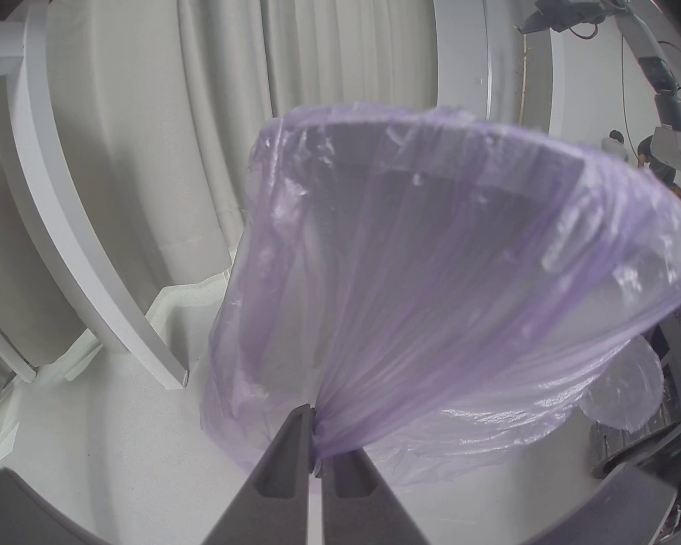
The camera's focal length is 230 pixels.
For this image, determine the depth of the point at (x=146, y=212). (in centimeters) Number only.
26.6
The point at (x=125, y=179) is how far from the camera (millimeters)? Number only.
230
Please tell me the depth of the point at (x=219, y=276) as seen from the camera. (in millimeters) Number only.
405
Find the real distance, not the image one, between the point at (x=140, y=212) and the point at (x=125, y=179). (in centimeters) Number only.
5.8
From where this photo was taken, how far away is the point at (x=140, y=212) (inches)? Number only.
10.3
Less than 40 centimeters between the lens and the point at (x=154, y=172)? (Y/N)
Y
